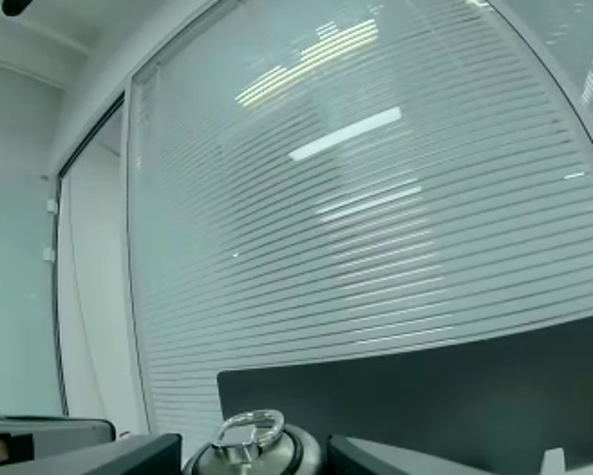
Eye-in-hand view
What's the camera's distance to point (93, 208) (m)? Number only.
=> 1.772
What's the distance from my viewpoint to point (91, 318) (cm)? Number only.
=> 146.6
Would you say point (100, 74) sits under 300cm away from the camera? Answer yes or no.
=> Yes.
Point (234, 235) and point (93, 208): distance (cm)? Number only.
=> 179.9
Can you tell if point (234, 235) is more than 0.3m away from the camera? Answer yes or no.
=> Yes.
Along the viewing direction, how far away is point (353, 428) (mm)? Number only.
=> 388
